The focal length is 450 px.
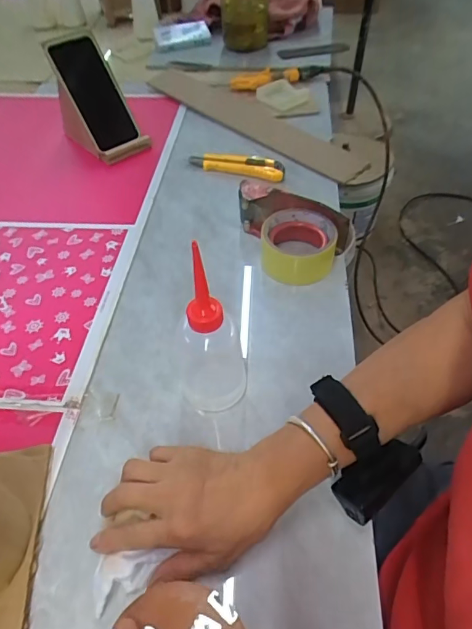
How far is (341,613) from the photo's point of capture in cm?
32.7

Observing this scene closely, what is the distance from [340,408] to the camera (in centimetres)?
33.6

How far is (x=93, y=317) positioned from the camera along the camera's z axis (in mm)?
523

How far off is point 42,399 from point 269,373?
8.95 inches

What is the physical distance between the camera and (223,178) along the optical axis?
2.328ft

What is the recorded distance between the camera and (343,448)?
1.069 feet

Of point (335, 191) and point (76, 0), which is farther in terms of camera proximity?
point (76, 0)

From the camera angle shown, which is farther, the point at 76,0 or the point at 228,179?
the point at 76,0

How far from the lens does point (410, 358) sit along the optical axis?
33.2cm

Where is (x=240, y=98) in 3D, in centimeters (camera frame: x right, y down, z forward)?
(0.9, -42.6, 89.4)

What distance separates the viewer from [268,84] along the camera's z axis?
890mm

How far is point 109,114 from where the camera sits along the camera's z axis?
0.762m

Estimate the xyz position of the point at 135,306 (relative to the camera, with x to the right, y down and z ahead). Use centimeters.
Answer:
(-11.7, -0.9, 52.7)

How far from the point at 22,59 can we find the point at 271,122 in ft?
2.181

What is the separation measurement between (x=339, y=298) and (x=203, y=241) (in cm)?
19.9

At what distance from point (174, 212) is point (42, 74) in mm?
676

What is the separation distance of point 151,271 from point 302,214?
20.3 cm

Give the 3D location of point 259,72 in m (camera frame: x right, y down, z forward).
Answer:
(0.047, -0.494, 0.927)

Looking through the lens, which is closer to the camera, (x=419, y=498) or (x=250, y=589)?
(x=250, y=589)

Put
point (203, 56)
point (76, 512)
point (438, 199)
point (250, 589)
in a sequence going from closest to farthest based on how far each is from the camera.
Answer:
1. point (250, 589)
2. point (76, 512)
3. point (203, 56)
4. point (438, 199)

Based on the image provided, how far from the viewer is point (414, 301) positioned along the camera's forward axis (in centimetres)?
153.7

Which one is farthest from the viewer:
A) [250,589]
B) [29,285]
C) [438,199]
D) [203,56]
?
[438,199]

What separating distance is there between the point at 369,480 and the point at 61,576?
0.243 metres
